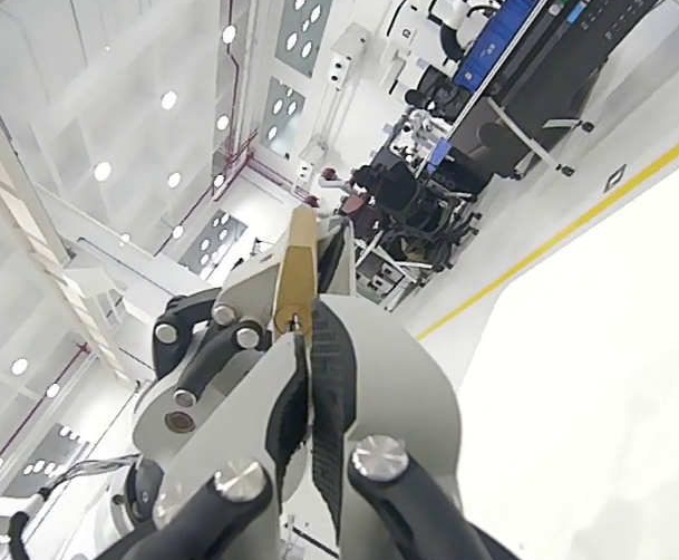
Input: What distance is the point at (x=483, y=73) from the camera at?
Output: About 3190 millimetres.
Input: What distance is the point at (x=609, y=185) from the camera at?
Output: About 2643 millimetres.
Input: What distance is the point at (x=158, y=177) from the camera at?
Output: About 6728 millimetres.
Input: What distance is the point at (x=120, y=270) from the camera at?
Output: About 5353 millimetres.
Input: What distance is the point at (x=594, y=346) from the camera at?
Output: About 441 millimetres.
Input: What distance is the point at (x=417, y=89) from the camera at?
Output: About 4805 millimetres.
